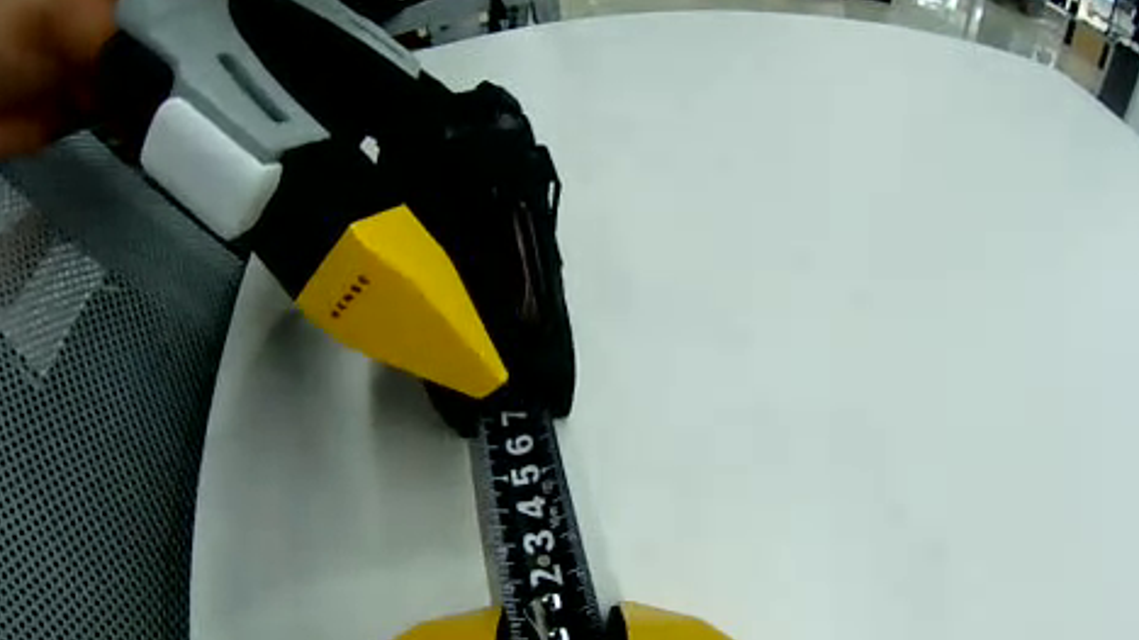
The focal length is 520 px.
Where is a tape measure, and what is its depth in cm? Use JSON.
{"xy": [534, 543], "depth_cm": 12.2}
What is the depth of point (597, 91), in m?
0.300
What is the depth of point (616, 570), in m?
0.130
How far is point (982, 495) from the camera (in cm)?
12.5
